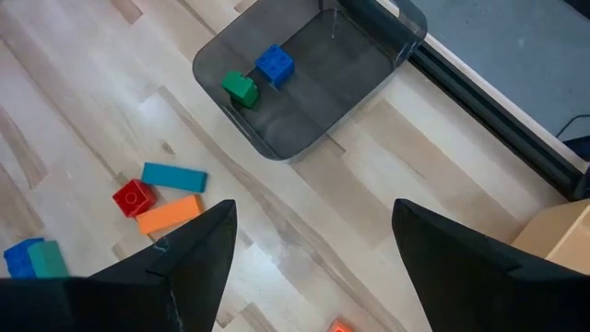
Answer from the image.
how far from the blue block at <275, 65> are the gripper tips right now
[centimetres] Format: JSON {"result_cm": 26.6}
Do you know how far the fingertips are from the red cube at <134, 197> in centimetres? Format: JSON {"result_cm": 29.8}
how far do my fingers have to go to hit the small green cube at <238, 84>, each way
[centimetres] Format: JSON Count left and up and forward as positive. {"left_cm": 7.2, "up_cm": 2.4, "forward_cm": 23.8}
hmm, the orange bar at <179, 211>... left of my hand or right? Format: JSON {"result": "left"}
